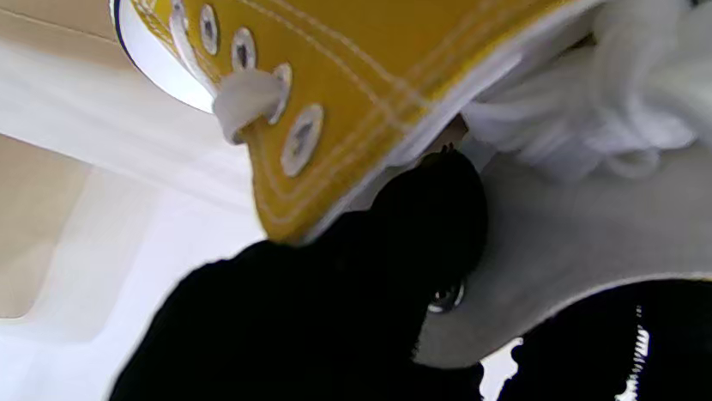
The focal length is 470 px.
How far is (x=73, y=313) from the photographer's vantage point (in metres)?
0.372

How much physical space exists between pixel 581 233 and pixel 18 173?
421 millimetres

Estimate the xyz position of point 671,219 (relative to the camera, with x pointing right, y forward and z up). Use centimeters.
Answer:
(4.6, 6.8, -0.3)

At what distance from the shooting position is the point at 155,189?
39.0 centimetres

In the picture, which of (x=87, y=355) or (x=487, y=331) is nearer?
(x=487, y=331)

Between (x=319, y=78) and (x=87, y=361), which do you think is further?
(x=87, y=361)

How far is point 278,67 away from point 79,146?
366 mm

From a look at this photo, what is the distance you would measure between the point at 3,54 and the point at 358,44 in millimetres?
404

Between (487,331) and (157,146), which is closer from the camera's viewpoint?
(487,331)

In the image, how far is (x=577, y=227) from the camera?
77 millimetres

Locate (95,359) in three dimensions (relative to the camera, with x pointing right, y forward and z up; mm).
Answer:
(-206, 373, -126)

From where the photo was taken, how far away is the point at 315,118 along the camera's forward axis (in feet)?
0.228

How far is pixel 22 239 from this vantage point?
0.368 m

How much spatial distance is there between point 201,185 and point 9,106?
0.499 ft

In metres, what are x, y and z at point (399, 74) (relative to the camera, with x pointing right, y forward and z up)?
(0.006, 0.061, 0.016)

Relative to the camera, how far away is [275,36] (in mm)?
76

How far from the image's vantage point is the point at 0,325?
14.22 inches

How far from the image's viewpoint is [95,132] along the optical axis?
378 mm

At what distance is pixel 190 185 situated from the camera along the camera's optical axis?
396 mm

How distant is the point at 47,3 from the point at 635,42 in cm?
42.2
